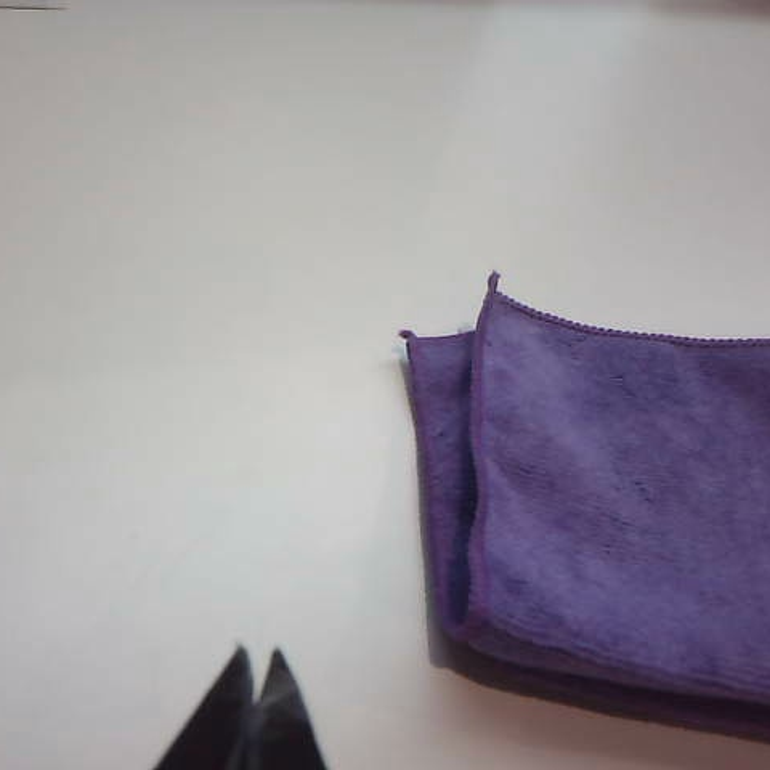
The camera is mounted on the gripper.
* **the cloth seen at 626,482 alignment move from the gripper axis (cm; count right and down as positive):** [+10.3, +6.1]
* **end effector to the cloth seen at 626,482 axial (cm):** 12.6
